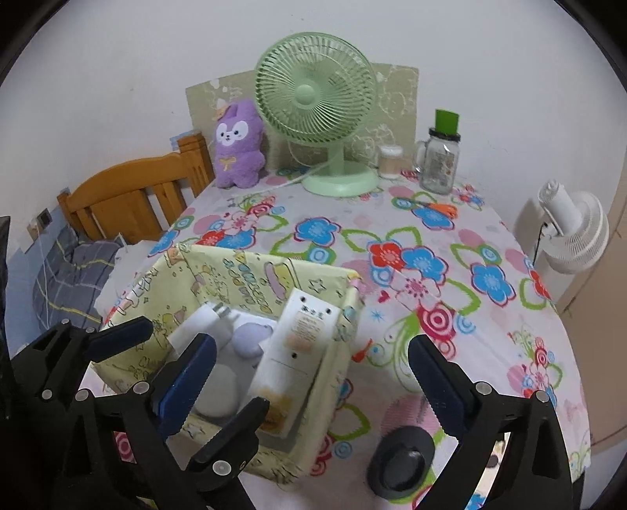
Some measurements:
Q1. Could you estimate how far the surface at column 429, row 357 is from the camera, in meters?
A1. Approximately 0.087 m.

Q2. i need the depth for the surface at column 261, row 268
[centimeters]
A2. Roughly 20.7 cm from the viewpoint.

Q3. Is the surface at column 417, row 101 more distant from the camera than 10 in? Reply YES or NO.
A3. YES

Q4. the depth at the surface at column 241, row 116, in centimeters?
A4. The camera is 47.1 cm from the surface at column 241, row 116.

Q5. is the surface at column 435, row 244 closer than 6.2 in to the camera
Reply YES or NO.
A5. NO

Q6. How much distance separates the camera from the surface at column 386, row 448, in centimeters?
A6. I'd say 15.6 cm.

